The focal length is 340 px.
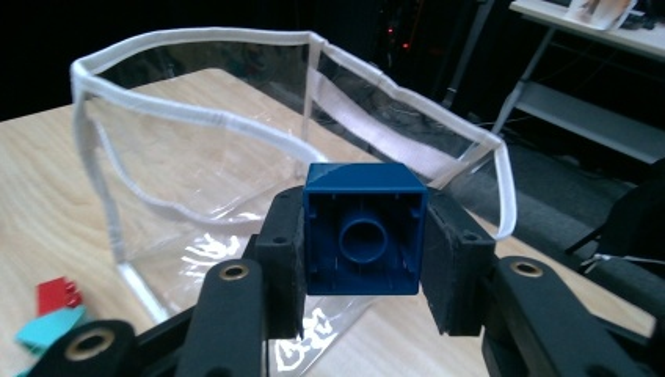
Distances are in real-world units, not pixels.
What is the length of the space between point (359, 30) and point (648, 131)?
1352 mm

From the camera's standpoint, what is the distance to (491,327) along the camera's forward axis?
0.231ft

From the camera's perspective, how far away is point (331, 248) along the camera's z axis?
9.5 cm

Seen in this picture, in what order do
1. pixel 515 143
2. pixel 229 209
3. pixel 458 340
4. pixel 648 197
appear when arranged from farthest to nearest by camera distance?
pixel 515 143 > pixel 648 197 > pixel 229 209 > pixel 458 340

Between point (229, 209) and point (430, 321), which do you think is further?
point (229, 209)

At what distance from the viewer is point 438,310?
0.262 ft

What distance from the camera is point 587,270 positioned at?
0.883 m

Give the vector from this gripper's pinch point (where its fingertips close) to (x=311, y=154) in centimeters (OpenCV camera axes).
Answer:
(-2.0, -2.5, 7.5)

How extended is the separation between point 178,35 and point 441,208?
272mm

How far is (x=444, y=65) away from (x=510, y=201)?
4.784 ft

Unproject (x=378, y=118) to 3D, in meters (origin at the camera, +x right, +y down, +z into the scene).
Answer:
(0.044, -0.066, 0.320)

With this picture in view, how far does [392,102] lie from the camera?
29.7cm

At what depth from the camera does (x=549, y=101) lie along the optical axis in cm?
166.3

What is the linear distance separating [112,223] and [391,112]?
0.263 metres

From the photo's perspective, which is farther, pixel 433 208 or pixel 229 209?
pixel 229 209

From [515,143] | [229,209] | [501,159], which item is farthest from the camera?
[515,143]

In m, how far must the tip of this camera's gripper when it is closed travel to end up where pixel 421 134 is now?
0.211

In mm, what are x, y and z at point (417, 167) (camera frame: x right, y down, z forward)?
(80, -20, 316)

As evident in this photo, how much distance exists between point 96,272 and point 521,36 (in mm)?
1979

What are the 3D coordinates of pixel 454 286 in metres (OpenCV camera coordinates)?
(0.026, 0.021, 0.074)

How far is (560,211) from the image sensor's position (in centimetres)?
156.2

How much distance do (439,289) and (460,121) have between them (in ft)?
0.732

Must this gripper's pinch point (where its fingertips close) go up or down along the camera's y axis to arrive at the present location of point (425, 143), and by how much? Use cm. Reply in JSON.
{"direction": "up", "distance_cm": 4.7}

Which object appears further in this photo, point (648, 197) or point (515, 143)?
point (515, 143)

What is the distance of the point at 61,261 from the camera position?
12.92 inches

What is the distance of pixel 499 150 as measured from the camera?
272mm

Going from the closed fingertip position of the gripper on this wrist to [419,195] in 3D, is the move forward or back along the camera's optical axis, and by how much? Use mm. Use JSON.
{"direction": "back", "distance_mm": 24}
